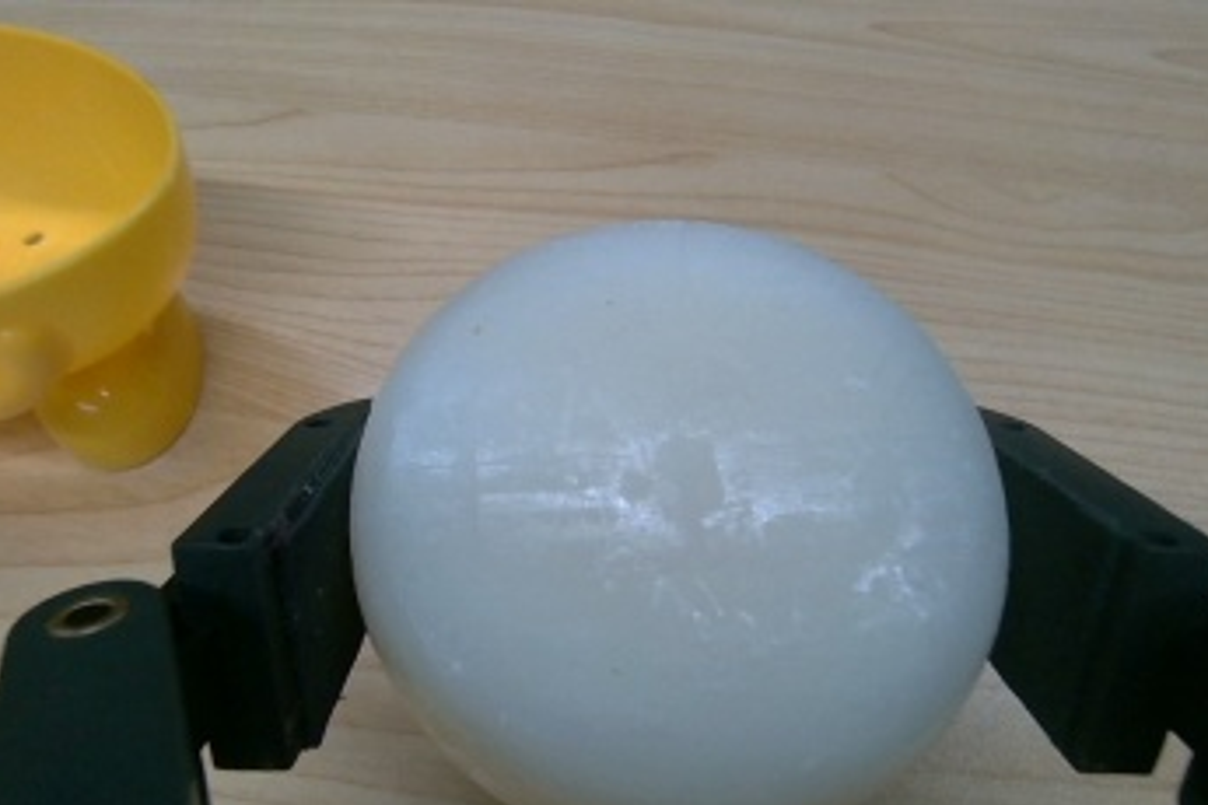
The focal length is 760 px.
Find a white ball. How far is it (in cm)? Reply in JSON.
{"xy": [681, 533], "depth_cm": 6.7}
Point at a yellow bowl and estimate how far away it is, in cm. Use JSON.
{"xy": [22, 190], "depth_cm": 15.8}
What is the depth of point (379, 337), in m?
0.169
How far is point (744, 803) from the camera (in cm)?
6.3
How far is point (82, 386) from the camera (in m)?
0.144
